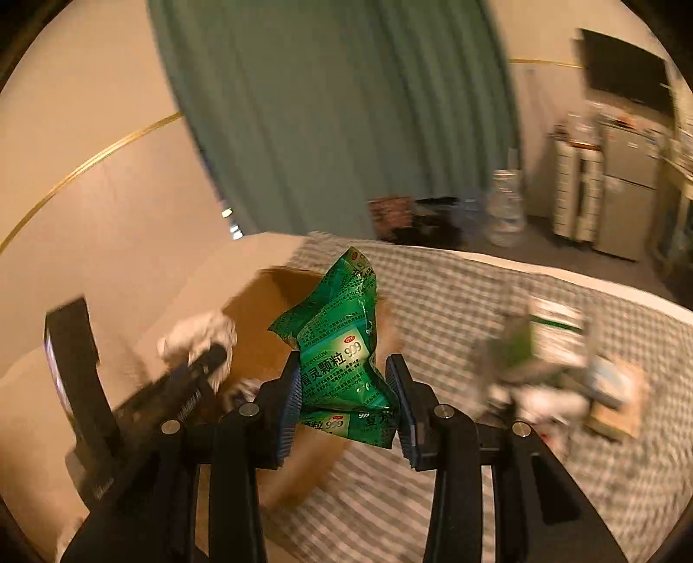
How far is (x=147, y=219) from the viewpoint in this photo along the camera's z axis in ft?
2.255

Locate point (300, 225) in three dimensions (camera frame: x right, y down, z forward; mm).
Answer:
(-228, -317, 1269)

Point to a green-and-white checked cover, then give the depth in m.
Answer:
[455, 303], 0.427 m

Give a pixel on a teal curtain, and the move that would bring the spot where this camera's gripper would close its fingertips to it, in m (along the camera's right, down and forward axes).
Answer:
(347, 108), offset (0.000, -1.131, 1.213)

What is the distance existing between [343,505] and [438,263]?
43.2cm

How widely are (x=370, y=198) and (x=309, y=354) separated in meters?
1.759

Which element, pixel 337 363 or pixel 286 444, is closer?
pixel 286 444

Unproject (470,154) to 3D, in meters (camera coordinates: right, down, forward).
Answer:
(0.927, -1.022, 1.670)

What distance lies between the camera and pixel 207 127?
31.20 inches

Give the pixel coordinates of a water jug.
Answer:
(505, 204)

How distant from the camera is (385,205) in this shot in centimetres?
177.9

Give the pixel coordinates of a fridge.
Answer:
(624,182)

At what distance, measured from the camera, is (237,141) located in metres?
0.913

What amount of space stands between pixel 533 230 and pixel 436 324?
1579mm

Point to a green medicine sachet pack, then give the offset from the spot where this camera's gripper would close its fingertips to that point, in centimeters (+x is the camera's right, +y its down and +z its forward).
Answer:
[338, 342], offset (-0.5, -1.5, -1.8)

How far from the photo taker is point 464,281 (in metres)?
0.447

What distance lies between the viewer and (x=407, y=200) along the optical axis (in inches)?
72.67

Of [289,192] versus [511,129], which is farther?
[511,129]

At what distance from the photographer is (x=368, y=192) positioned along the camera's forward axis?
168.6cm

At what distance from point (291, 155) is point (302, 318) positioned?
1.212m

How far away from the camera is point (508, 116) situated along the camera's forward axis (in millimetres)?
1285

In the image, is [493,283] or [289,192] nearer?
[493,283]
